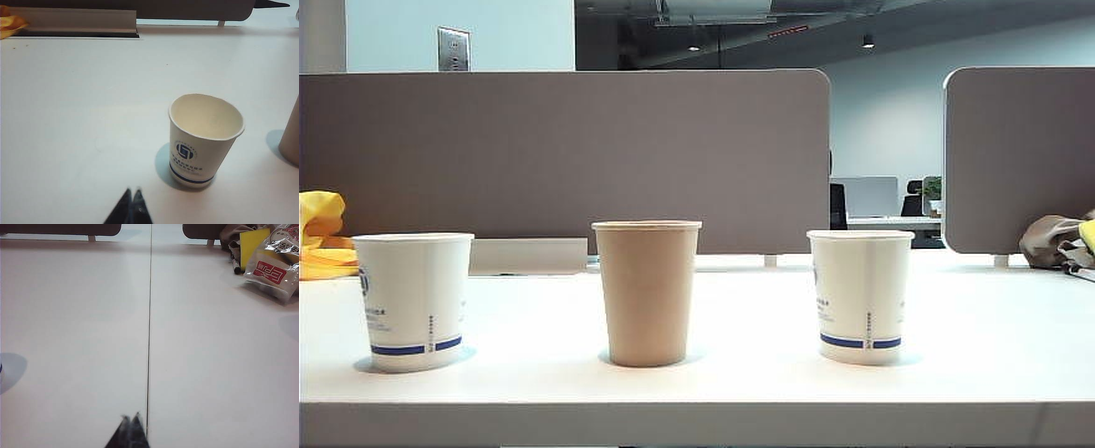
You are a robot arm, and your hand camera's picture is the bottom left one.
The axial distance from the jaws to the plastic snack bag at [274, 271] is 36.3 cm.
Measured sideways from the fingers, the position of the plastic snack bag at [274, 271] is 23.9 cm right.
